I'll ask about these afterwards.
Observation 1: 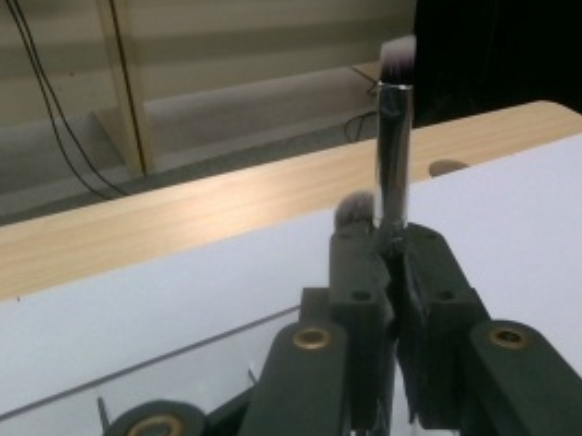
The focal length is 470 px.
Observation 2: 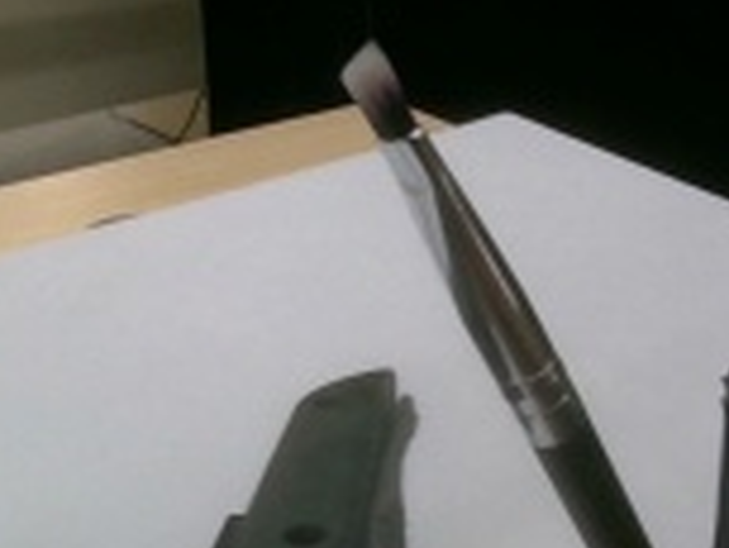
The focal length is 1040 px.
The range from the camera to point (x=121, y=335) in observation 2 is thirty-eight centimetres.
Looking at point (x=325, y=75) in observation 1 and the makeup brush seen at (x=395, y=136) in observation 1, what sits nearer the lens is the makeup brush seen at (x=395, y=136) in observation 1.
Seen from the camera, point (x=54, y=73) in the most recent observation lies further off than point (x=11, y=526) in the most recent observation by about one hundred forty-four centimetres.
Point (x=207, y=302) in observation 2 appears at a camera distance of forty-one centimetres.
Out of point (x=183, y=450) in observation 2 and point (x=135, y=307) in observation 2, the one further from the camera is point (x=135, y=307) in observation 2.
